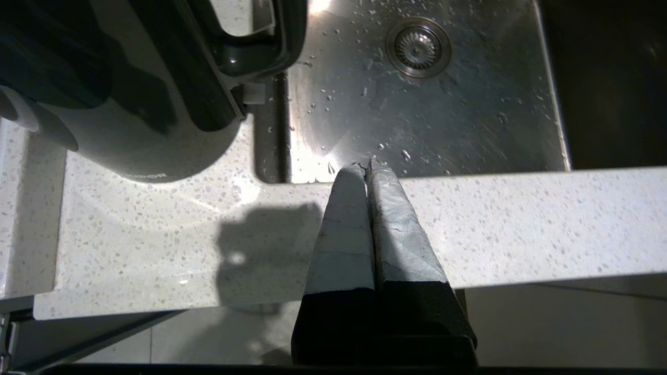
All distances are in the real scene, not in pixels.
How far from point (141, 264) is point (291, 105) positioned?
349mm

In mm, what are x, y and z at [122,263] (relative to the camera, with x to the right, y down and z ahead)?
(-172, 59, 274)

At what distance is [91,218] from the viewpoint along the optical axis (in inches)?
10.97

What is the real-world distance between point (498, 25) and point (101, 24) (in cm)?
65.9

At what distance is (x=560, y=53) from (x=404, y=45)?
27.1 cm

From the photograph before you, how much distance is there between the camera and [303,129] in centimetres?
54.2

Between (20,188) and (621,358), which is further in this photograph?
(621,358)

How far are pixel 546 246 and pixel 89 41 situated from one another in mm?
361

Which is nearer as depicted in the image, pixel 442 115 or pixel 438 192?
pixel 438 192

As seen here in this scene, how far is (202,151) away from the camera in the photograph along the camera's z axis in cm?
26.5

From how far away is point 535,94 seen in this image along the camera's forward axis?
59.1 cm

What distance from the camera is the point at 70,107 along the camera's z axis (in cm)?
16.5

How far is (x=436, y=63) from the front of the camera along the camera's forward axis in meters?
0.59

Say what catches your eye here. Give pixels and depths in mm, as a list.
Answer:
- tall black jug kettle (131, 88): 172 mm

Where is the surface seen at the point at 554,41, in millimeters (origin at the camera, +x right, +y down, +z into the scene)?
(389, -266, 594)

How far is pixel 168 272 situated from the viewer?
0.28 metres

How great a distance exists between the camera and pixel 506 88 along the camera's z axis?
1.938 feet
